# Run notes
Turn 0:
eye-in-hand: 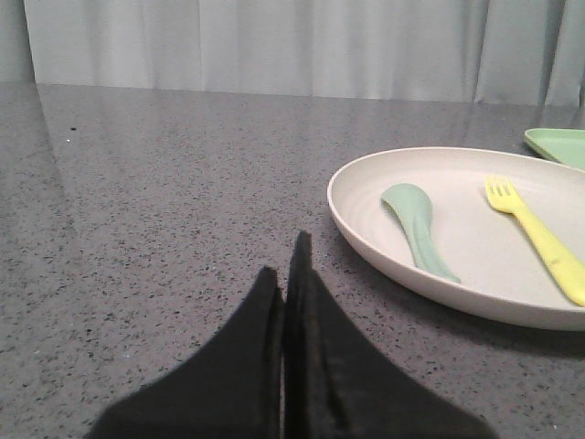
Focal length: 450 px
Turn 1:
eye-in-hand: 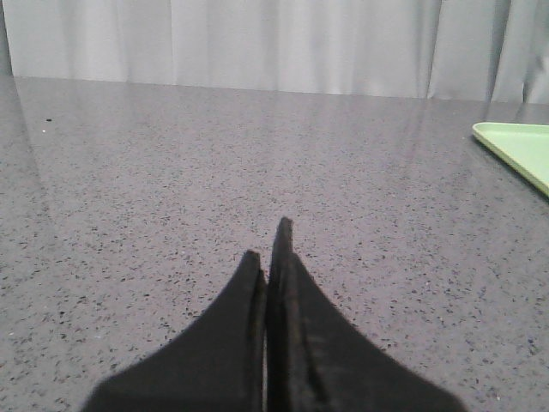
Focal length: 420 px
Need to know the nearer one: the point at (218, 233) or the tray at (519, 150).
I'd say the point at (218, 233).

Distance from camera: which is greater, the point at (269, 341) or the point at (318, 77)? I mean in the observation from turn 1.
The point at (318, 77) is the farther one.

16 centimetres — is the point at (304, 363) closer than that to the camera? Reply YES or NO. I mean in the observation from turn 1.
YES.

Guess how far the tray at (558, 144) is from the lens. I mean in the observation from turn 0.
The camera is 51.2 centimetres from the tray at (558, 144).

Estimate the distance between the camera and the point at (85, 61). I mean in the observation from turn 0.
Depth: 74.0 centimetres.

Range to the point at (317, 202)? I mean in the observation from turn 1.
The depth is 34.5 centimetres.

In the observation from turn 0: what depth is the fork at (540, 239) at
I'd estimate 30.0 centimetres.

